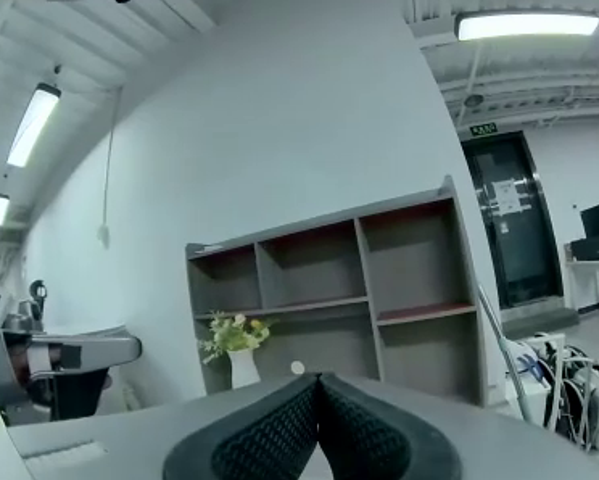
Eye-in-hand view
the spot at 413,92 camera distance (cm)	70.1
the spot at 322,95 camera depth (cm)	82.7
the spot at 205,229 range from camera (cm)	98.4
the spot at 380,351 depth (from camera) (cm)	54.4
camera depth of the spot at 464,384 (cm)	54.1
